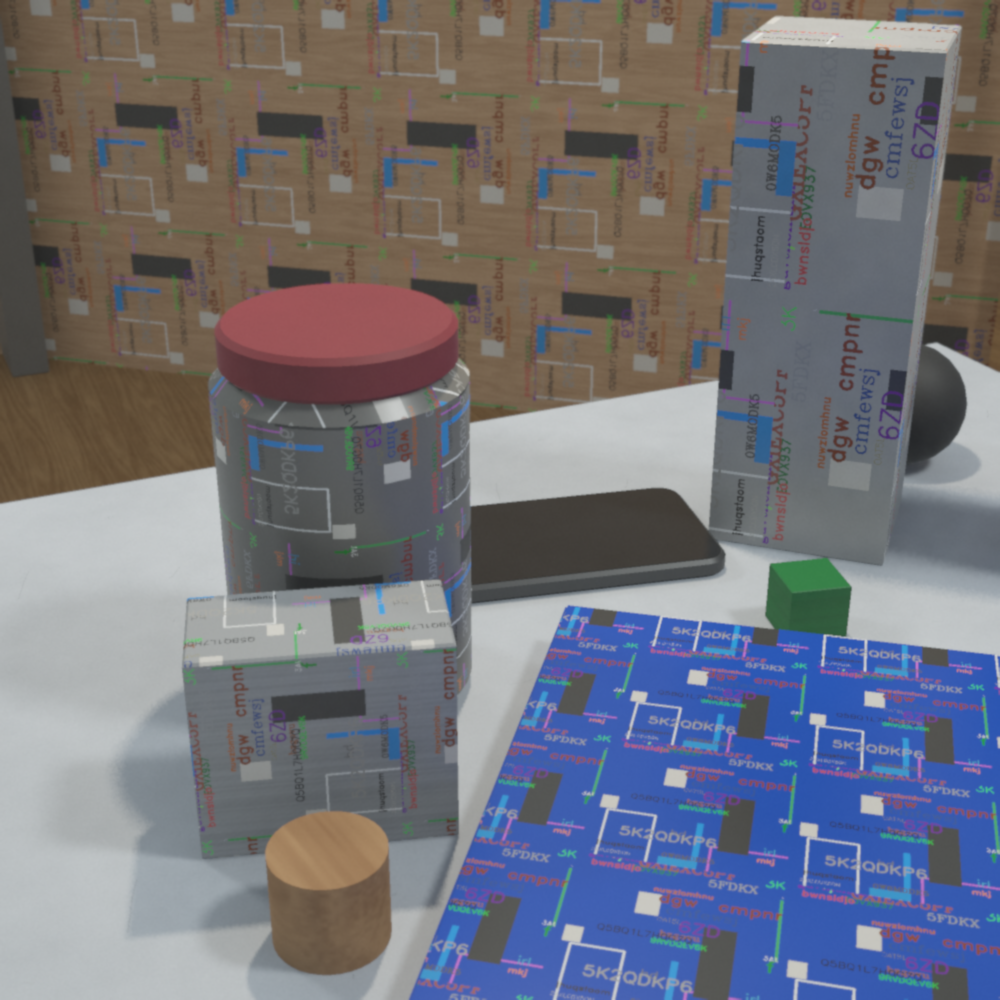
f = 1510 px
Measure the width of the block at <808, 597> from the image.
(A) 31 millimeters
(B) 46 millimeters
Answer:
A
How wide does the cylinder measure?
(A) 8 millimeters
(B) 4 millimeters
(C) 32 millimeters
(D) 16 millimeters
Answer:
C
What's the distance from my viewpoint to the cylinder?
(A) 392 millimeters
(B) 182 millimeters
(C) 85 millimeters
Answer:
A
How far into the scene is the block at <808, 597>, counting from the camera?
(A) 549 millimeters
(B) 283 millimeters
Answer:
A
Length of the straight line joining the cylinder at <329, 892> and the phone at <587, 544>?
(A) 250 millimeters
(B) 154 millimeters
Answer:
A
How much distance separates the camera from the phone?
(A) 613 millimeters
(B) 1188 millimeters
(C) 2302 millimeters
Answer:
A
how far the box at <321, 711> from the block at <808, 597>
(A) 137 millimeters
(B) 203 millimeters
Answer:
B
